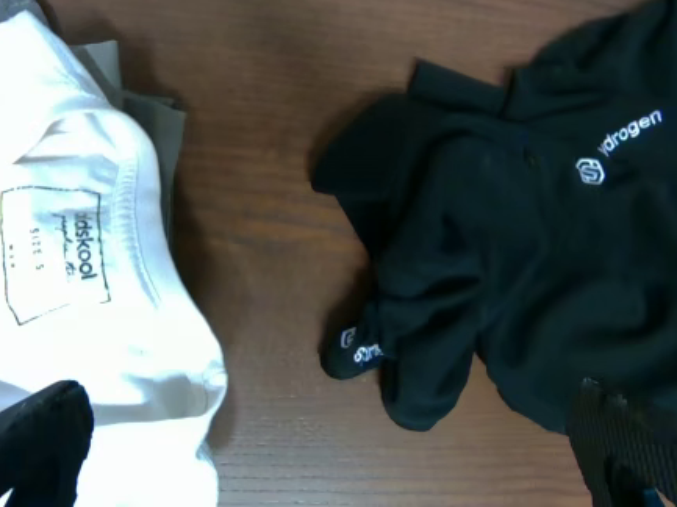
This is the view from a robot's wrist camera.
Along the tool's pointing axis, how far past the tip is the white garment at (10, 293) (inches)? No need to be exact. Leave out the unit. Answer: 4
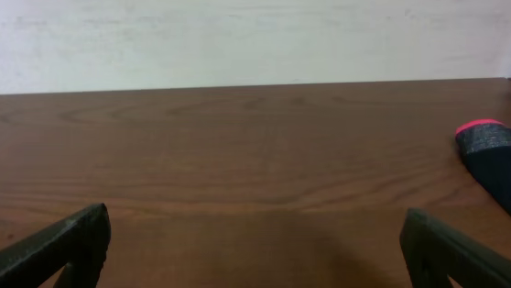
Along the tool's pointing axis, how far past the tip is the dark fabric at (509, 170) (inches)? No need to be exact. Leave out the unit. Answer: 8
